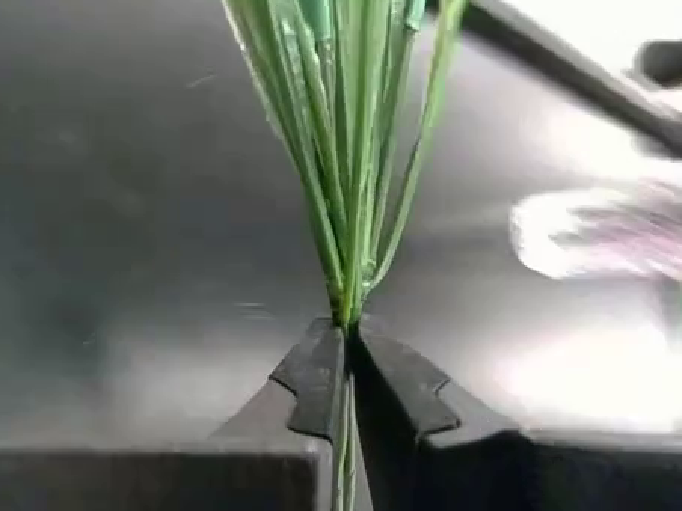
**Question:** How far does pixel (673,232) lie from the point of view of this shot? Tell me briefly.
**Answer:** Maybe 271 mm.

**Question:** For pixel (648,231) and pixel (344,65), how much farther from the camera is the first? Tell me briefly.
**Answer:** 183 mm.

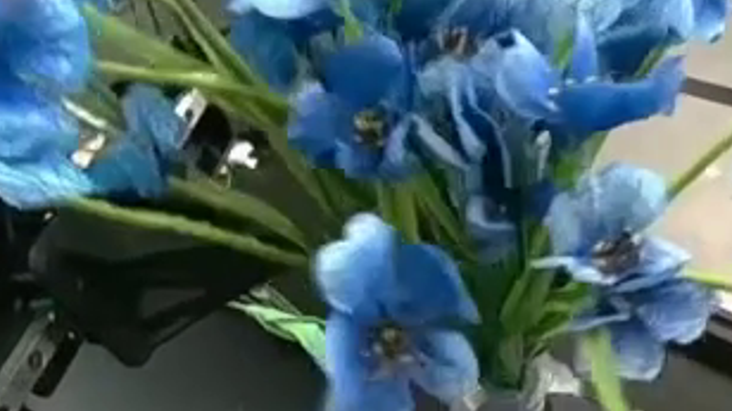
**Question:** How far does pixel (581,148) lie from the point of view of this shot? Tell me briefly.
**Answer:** Maybe 147 mm.

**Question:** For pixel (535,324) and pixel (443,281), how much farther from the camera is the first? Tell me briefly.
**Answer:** 34 mm.

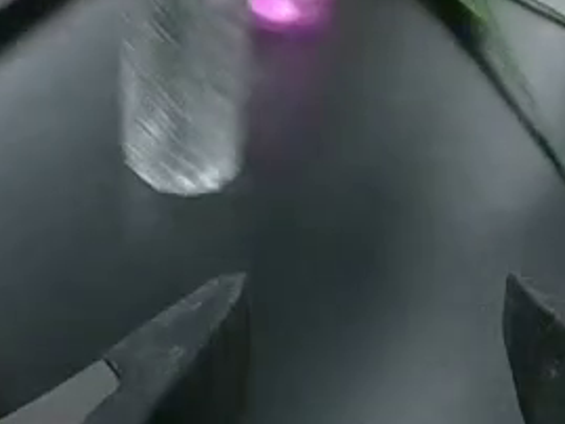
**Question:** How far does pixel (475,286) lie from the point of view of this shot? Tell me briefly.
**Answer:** Maybe 323 mm.

